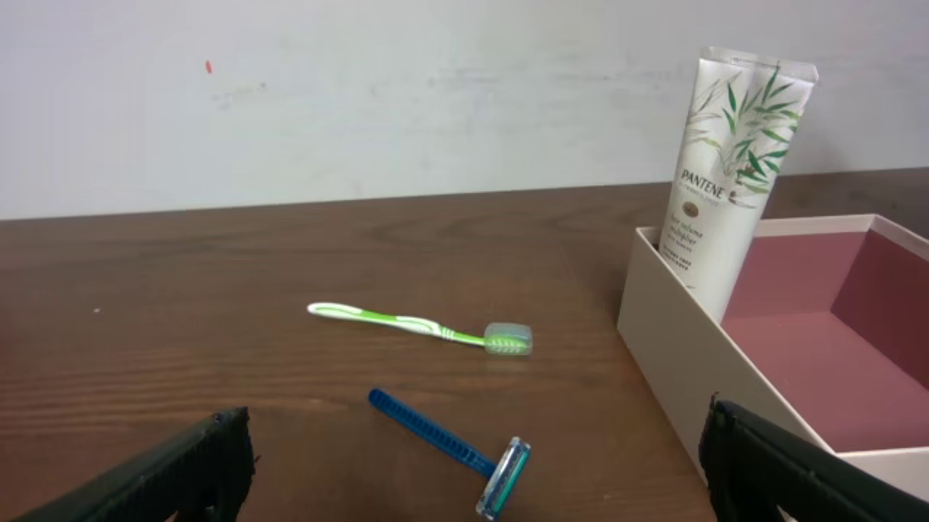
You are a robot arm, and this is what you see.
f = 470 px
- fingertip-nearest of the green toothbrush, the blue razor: the blue razor
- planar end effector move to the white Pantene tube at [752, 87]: right by 16cm, up by 5cm
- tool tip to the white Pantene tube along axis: 20cm
